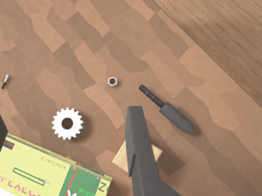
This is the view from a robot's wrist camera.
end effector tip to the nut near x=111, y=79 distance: 13 cm
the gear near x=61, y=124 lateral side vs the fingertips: left
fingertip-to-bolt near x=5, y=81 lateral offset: left 9 cm
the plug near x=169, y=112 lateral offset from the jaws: right 8 cm
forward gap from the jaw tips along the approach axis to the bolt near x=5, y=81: 12 cm
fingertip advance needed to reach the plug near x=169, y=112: 7 cm
